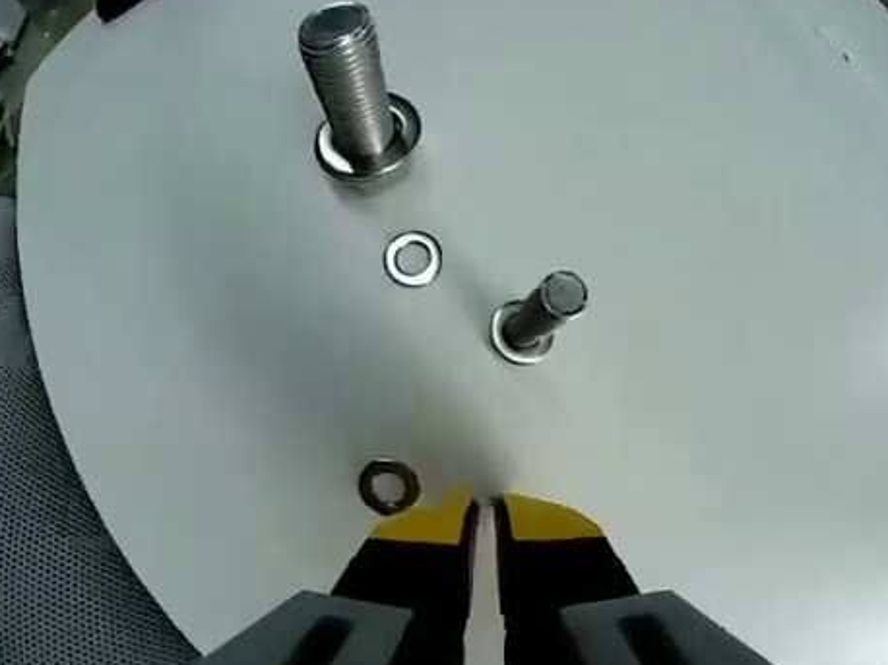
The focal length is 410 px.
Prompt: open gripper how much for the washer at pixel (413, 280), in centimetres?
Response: 2.1 centimetres

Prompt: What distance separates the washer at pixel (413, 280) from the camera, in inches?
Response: 5.8 inches

